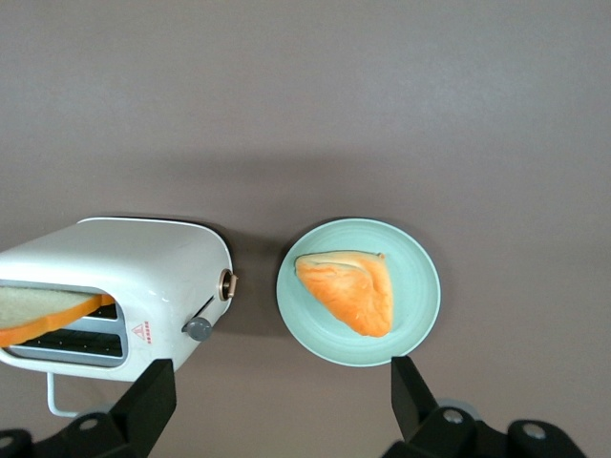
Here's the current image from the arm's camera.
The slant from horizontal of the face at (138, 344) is 2 deg.
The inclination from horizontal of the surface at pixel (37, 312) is 86 deg.
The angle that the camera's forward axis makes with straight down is 18 deg.
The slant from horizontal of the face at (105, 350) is 55 deg.
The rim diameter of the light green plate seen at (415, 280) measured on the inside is 18.9 cm.
